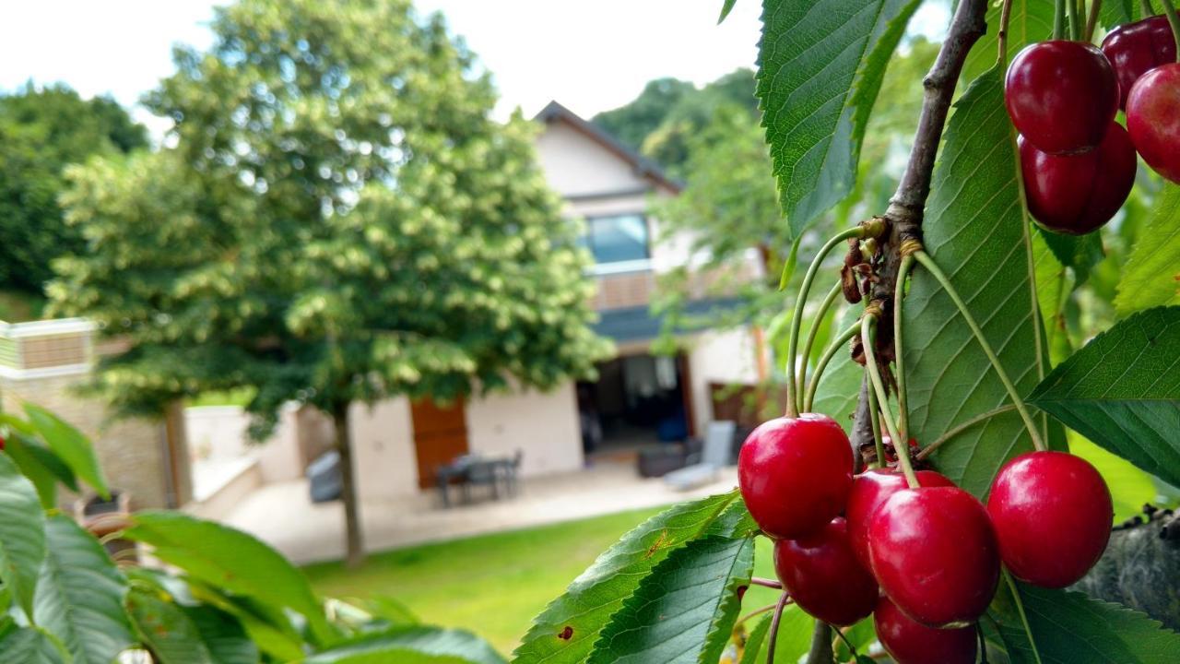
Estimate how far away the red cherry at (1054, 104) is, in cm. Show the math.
Endpoints: (1061, 39), (1061, 154)
Physical span ≈ 2.5 cm
Span in pixels = 154 - 39 = 115 px
Focal length ≈ 830 px
Distance from the camera = focal length × physical span / span in pixels = 830 × 2.5 / 115 = 18.0 cm
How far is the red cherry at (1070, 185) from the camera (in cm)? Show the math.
Endpoints: (1021, 175), (1136, 175)
Physical span ≈ 2.7 cm
Span in pixels = 1136 - 1021 = 115 px
Distance from the camera = focal length × physical span / span in pixels = 830 × 2.7 / 115 = 19.5 cm
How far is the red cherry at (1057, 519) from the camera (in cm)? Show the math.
Endpoints: (1050, 450), (1050, 589)
Physical span ≈ 2.6 cm
Span in pixels = 589 - 450 = 139 px
Distance from the camera = focal length × physical span / span in pixels = 830 × 2.6 / 139 = 15.5 cm
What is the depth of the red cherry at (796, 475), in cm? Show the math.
Endpoints: (798, 416), (798, 538)
Physical span ≈ 2.5 cm
Span in pixels = 538 - 416 = 122 px
Distance from the camera = focal length × physical span / span in pixels = 830 × 2.5 / 122 = 17.0 cm
